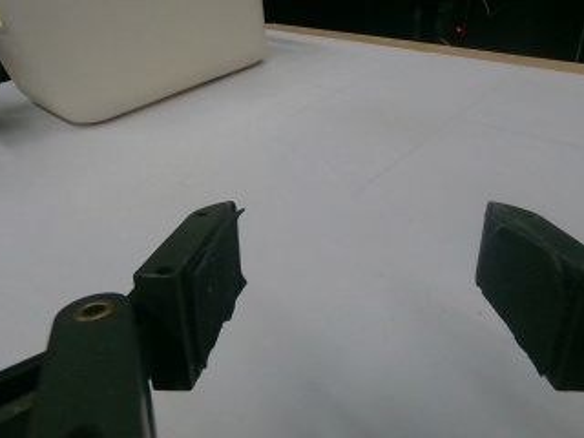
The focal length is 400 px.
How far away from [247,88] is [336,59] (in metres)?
0.126

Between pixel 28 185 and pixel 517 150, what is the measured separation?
1.129ft

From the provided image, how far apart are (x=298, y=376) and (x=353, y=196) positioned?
0.121 meters

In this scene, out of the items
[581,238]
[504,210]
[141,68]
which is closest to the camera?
[504,210]

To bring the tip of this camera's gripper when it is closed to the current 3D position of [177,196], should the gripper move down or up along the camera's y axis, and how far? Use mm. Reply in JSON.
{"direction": "up", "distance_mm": 21}

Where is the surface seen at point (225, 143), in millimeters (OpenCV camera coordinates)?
(-51, -60, 318)

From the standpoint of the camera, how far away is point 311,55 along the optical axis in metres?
0.485

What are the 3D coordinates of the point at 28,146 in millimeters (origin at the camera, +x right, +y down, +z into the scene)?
(-220, -61, 352)

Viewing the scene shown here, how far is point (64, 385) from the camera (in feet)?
0.180

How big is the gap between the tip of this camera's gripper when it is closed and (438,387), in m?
0.070

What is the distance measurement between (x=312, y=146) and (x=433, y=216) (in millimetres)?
115

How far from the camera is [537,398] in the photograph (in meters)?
0.129

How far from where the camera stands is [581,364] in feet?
0.226

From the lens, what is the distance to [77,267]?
21.9cm

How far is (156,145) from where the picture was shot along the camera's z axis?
329mm

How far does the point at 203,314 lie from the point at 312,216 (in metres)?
0.153

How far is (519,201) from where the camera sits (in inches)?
8.45

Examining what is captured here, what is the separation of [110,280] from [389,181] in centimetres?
16.7

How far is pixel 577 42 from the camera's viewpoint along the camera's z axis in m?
1.259

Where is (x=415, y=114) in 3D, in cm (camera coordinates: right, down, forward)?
(10.3, -8.7, 32.2)

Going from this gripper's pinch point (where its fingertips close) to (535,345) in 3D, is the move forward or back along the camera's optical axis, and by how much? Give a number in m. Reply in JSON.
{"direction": "back", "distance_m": 0.034}

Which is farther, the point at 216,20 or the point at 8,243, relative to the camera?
the point at 216,20

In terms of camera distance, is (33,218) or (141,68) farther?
(141,68)

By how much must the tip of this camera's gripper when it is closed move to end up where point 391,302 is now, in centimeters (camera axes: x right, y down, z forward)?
(2.5, 3.0, 6.1)

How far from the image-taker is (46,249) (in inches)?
9.27

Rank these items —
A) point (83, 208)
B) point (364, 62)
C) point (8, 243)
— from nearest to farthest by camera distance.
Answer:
point (8, 243) < point (83, 208) < point (364, 62)

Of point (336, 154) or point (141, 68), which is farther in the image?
point (141, 68)
